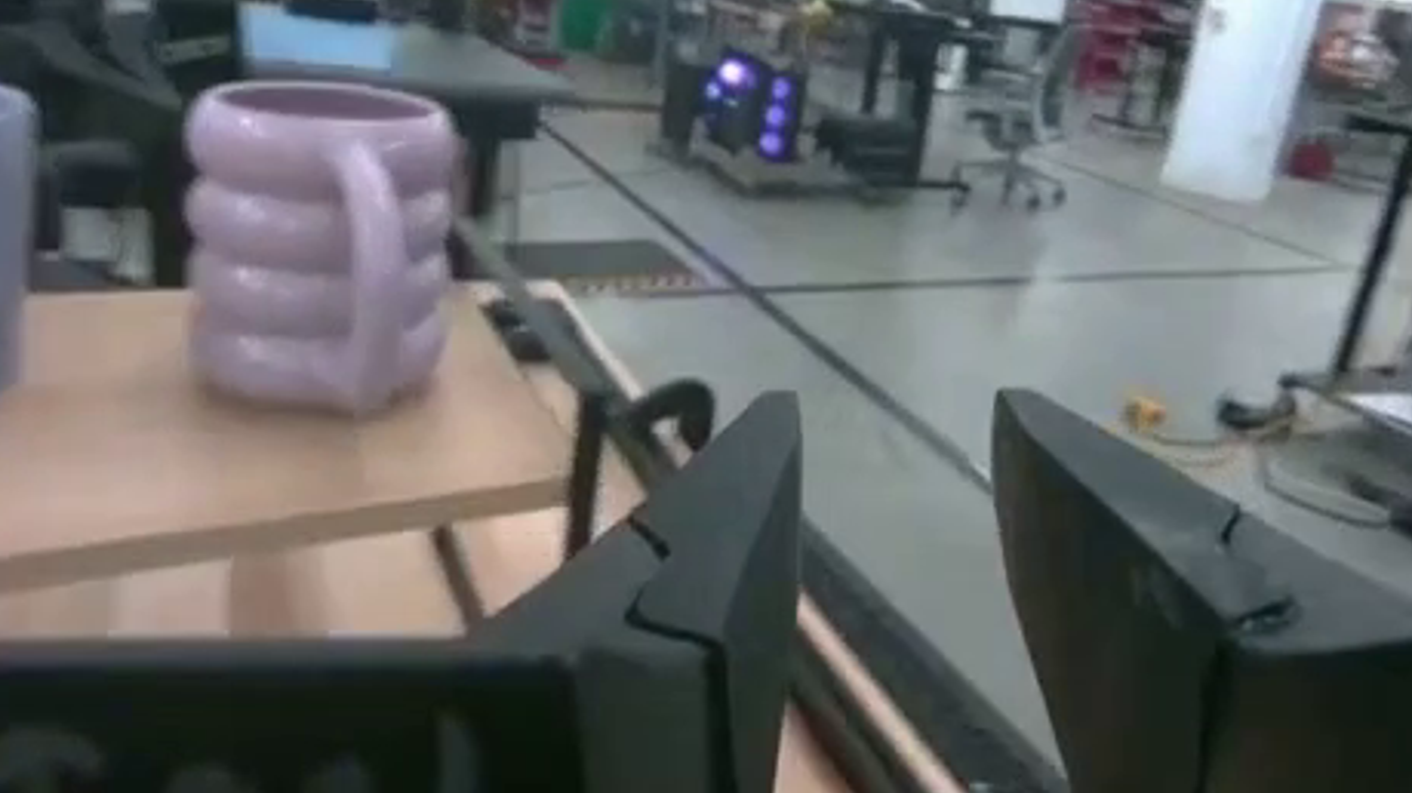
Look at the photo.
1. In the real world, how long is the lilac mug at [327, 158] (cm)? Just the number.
12.1
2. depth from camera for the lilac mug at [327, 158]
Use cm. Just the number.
32.2
